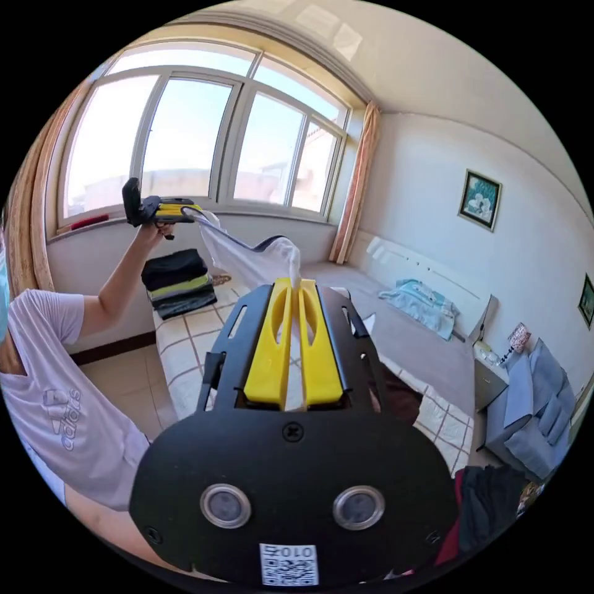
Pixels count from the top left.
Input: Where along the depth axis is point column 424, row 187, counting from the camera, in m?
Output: About 1.39 metres
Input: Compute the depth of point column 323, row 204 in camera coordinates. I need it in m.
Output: About 2.06 metres
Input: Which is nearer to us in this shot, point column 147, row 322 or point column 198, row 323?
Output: Point column 198, row 323
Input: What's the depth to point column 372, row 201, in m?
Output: About 1.91 metres
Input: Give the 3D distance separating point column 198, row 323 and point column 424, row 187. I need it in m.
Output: About 2.50 metres
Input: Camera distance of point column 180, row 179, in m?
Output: About 0.97 metres
